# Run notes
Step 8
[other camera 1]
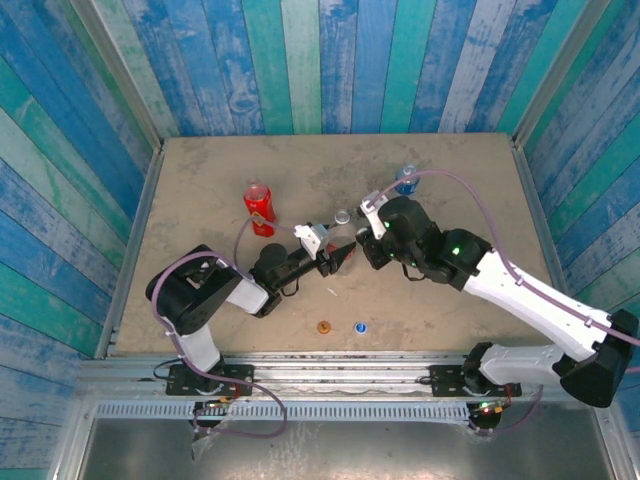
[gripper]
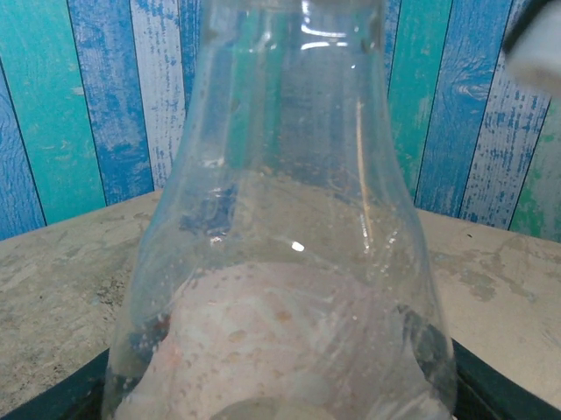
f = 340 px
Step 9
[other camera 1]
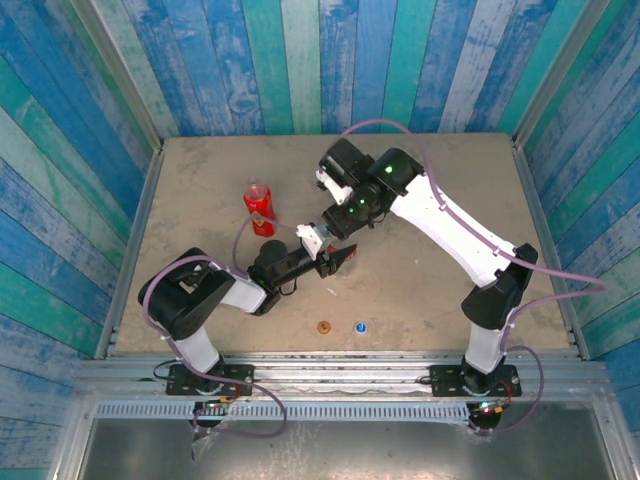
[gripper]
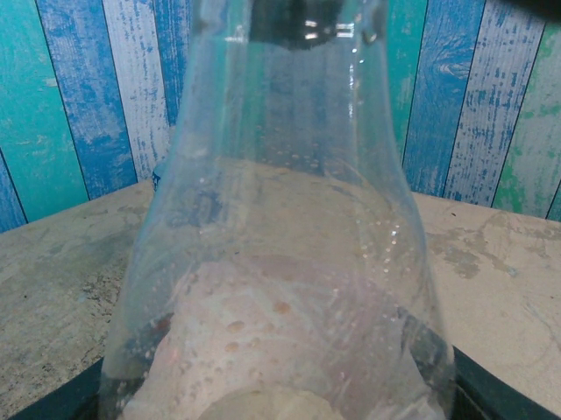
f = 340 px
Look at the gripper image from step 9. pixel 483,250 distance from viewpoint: 42.9 cm
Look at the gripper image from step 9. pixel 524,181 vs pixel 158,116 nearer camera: pixel 524,181
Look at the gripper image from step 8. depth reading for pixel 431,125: 60.4 cm
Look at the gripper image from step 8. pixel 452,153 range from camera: 59.9 cm
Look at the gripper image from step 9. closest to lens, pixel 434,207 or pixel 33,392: pixel 33,392
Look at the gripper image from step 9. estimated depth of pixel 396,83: 60.5 cm
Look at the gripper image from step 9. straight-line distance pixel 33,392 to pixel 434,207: 53.2 cm
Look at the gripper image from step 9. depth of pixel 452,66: 55.1 cm
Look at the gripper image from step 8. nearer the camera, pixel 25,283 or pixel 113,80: pixel 25,283
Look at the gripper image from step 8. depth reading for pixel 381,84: 61.3 cm
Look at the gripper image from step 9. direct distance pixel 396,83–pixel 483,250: 33.2 cm
